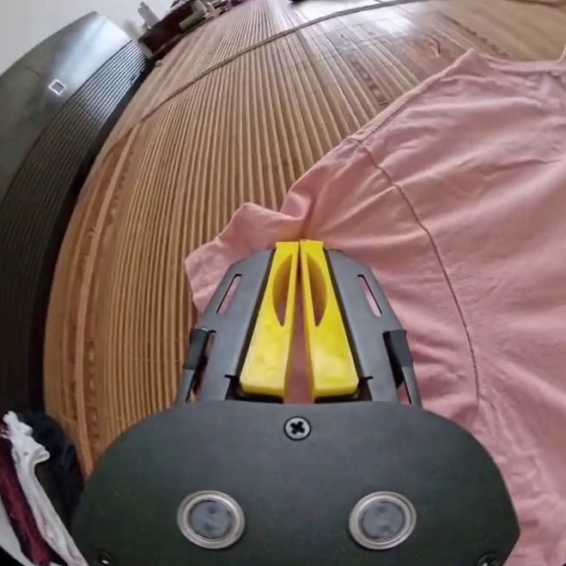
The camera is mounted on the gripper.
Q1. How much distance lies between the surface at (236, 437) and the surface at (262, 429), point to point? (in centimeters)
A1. 0.6 cm

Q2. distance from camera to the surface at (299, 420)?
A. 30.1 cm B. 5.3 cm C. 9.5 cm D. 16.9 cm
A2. B

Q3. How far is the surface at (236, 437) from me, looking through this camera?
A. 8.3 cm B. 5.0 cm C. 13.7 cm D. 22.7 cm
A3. B

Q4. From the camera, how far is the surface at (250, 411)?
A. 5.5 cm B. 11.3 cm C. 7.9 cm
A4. A

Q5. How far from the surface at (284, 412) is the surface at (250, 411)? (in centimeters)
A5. 0.8 cm

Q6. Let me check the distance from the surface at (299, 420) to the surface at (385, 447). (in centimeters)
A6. 2.1 cm

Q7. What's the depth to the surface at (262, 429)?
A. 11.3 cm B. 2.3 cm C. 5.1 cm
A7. C

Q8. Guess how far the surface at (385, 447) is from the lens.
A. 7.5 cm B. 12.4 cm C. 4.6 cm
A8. C

